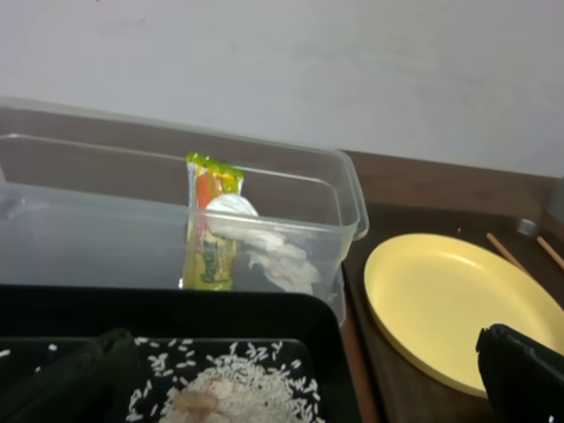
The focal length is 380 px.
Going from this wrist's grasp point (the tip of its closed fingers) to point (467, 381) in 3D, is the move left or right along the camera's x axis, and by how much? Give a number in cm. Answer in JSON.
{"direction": "right", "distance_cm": 13.3}

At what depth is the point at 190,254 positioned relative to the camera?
27.1 centimetres

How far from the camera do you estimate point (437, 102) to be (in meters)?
0.580

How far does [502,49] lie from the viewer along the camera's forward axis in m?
0.540

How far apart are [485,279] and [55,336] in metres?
0.379

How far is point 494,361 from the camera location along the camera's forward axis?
82mm

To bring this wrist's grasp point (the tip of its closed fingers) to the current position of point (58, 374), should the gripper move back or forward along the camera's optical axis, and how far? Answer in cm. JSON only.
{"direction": "back", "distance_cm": 2.5}

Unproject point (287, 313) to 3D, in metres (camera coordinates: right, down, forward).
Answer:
(0.004, 0.073, 0.276)

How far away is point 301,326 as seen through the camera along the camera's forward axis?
28.1 centimetres

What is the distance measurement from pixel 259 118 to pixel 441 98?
0.930 ft

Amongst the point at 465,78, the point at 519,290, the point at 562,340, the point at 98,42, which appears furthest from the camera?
the point at 465,78

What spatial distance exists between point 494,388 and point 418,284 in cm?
29.0

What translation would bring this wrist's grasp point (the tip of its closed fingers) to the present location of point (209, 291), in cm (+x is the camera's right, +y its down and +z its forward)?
(-5.4, 2.2, 17.1)

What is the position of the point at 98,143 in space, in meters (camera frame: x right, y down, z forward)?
(-0.167, -0.062, 0.357)

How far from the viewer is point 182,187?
38.0 centimetres

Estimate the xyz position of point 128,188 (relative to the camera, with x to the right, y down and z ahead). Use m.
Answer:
(-0.150, -0.022, 0.384)

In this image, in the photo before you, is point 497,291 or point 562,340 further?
point 497,291

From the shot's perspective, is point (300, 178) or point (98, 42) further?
point (98, 42)

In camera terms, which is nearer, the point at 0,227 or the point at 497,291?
the point at 0,227

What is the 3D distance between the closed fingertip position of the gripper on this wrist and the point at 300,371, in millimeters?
190

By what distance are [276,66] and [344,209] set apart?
0.323 meters

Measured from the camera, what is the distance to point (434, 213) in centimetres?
47.3

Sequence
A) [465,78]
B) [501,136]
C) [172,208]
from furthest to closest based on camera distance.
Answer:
[501,136] → [465,78] → [172,208]

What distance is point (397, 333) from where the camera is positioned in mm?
303

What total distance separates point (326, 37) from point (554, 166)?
18.56 inches

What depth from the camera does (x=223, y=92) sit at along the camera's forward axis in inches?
22.05

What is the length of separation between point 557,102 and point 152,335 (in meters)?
0.676
